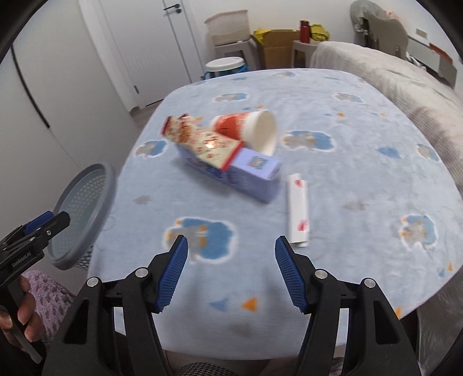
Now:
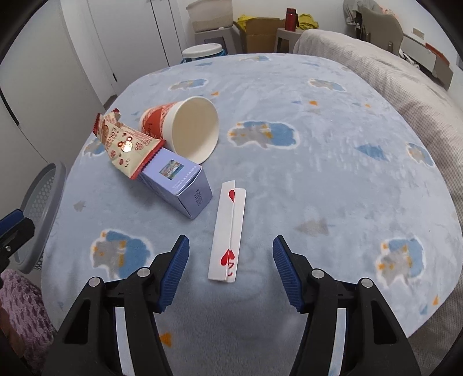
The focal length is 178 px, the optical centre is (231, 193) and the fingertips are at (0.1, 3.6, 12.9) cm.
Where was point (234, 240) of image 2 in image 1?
[304, 215]
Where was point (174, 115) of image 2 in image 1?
[253, 122]
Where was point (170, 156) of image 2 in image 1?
[251, 153]
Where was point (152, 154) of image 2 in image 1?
[235, 151]
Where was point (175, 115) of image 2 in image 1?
[255, 122]
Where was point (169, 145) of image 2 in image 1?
[250, 145]
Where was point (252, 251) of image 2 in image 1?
[315, 223]
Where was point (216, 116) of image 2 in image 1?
[275, 125]
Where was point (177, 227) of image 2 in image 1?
[254, 210]
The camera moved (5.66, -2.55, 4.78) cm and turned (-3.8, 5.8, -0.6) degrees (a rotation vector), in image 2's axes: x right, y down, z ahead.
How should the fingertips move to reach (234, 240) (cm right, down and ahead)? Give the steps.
Same point in image 1: (304, 215)
Lens distortion: too large to triangulate
Depth by eye ~ 13.6 cm
Right of the camera = (x - centre x) * depth / focal length = (234 - 231) * 13.6 / 178 = 0.2 cm
Down from the camera = (y - centre y) * depth / focal length = (240 - 193) * 13.6 / 178 = 3.6 cm
Offset = (right, down, depth) - fingertips = (0.2, 3.6, 13.6) - (0.1, 3.6, 12.9) = (0.1, 0.0, 0.7) cm
Would closing now pinch that exact spot? maybe
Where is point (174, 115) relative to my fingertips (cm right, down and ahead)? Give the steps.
Same point in image 1: (253, 122)
Lens distortion: too large to triangulate
Depth by eye ~ 14.0 cm
Right of the camera ~ -5.1 cm
Down from the camera ~ -6.9 cm
Offset = (right, down, depth) - fingertips = (-5.1, -6.9, 14.0) - (0.1, 3.6, 12.9) = (-5.2, -10.5, 1.1) cm
Would closing now pinch that exact spot? no
